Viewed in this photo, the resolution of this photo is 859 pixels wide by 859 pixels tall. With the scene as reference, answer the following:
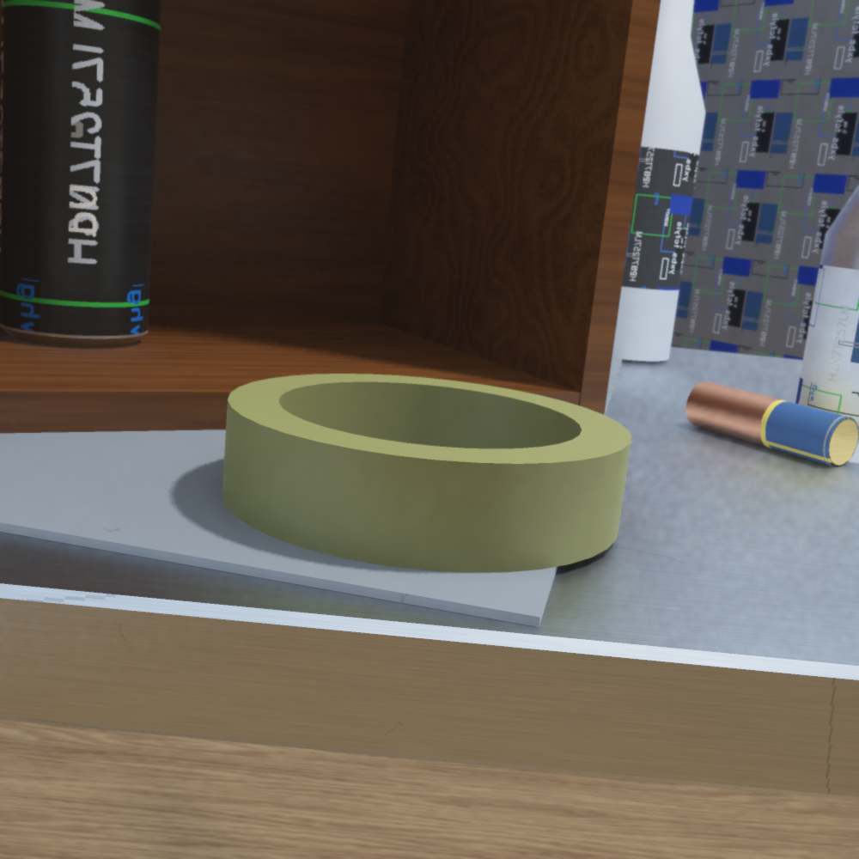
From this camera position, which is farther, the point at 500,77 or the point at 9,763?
the point at 9,763

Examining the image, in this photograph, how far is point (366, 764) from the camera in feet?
4.934

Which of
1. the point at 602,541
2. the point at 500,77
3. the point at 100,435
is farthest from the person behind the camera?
the point at 500,77

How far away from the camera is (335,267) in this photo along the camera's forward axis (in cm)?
51.8

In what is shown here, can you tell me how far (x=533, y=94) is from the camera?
16.18 inches

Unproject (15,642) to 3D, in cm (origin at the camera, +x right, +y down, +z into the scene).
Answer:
(-7.8, 4.0, 19.6)

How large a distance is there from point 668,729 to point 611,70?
25.1 cm

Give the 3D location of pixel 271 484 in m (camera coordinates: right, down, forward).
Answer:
(-0.035, 0.012, 0.229)

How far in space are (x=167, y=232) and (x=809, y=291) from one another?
376.5cm

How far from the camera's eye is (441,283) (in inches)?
18.84

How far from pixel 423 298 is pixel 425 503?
289 millimetres

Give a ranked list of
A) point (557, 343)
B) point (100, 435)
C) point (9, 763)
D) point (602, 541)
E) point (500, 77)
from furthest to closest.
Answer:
point (9, 763) → point (500, 77) → point (557, 343) → point (100, 435) → point (602, 541)

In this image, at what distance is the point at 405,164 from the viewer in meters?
0.508

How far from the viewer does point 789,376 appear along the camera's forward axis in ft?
1.960

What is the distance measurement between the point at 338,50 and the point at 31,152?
0.186m

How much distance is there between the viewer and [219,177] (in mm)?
481

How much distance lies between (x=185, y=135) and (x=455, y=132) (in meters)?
0.121

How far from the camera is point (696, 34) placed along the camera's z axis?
13.789ft

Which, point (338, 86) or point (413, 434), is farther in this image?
point (338, 86)

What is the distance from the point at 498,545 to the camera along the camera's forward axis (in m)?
0.221

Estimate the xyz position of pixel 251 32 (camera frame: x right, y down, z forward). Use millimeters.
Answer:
(-81, -180, 472)

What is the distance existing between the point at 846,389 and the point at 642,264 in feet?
0.695
